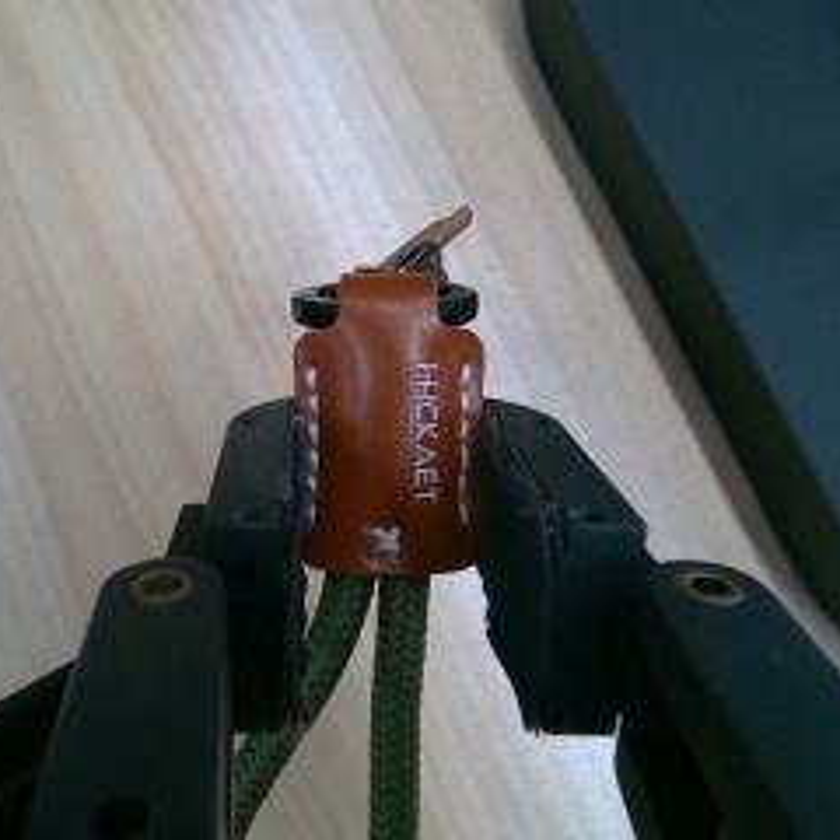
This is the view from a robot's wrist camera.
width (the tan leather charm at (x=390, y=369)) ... 2.0 cm.
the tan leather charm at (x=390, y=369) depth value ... 8.9 cm.
